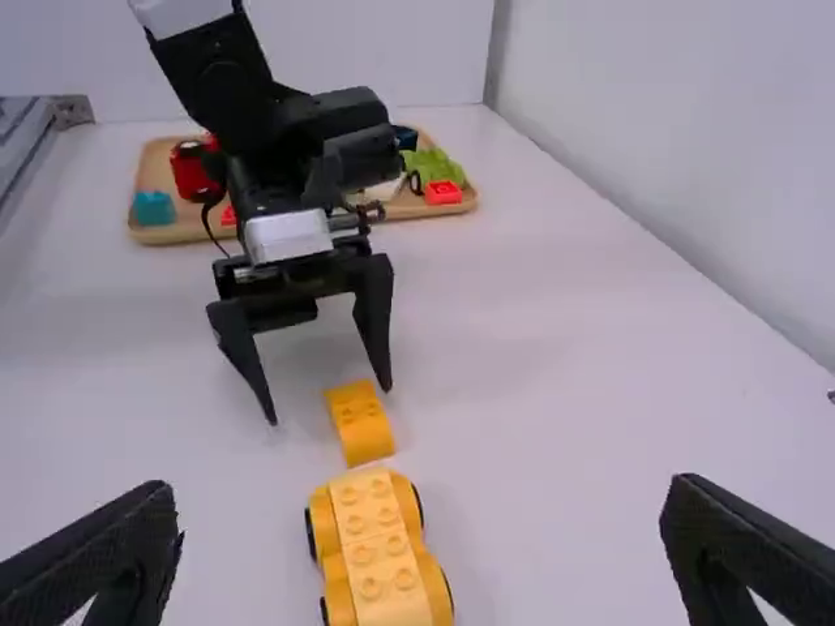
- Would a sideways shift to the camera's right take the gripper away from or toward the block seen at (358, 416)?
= away from
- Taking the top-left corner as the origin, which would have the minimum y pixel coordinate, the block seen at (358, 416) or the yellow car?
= the block
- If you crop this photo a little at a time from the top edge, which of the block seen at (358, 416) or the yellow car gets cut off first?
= the block
